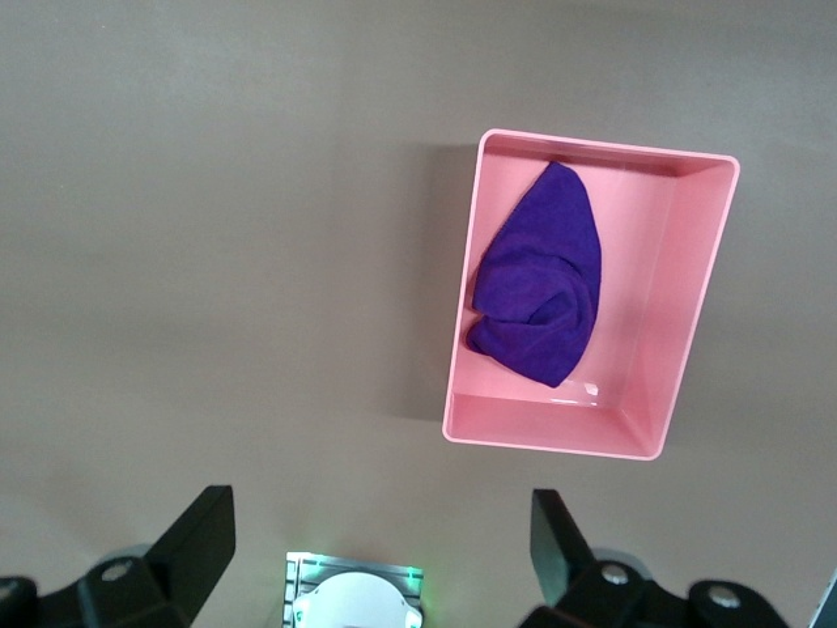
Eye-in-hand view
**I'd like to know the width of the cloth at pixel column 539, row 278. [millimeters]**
The breadth of the cloth at pixel column 539, row 278 is about 140 millimeters.

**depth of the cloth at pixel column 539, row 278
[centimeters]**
The cloth at pixel column 539, row 278 appears at a camera distance of 56 centimeters.

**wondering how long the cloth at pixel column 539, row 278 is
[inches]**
The real-world length of the cloth at pixel column 539, row 278 comes to approximately 9 inches.

